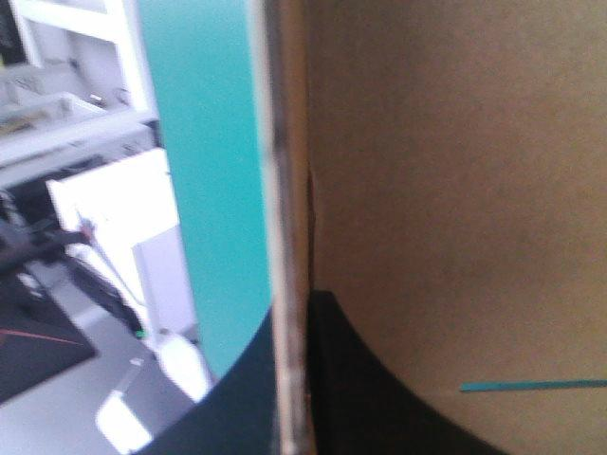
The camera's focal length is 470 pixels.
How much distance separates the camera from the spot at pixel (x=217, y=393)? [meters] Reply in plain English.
Measured from the camera, the spot at pixel (x=217, y=393) is 0.074 meters away.
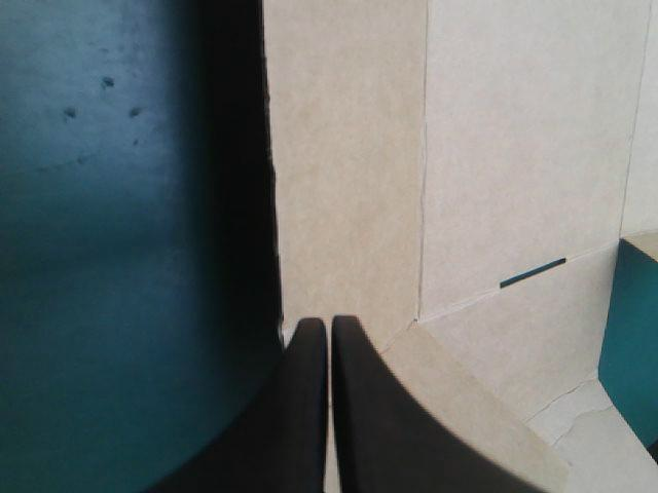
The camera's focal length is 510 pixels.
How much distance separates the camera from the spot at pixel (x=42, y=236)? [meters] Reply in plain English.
Measured from the camera, the spot at pixel (x=42, y=236) is 0.148 meters away.
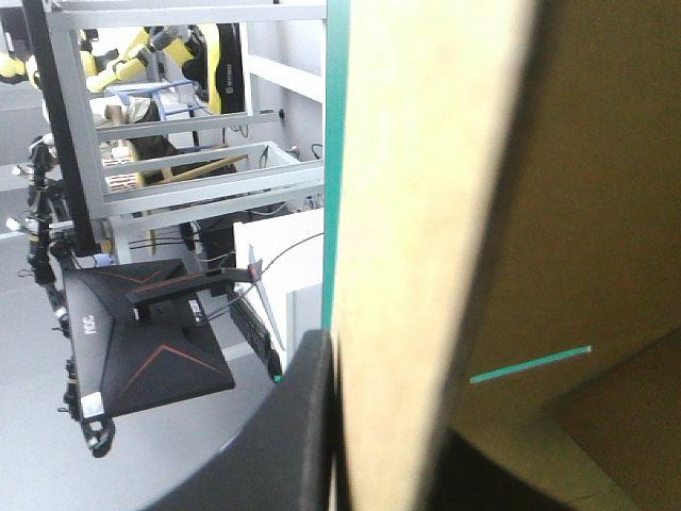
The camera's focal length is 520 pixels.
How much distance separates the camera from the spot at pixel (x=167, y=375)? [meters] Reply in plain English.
Measured from the camera, the spot at pixel (x=167, y=375) is 1.640 meters away.
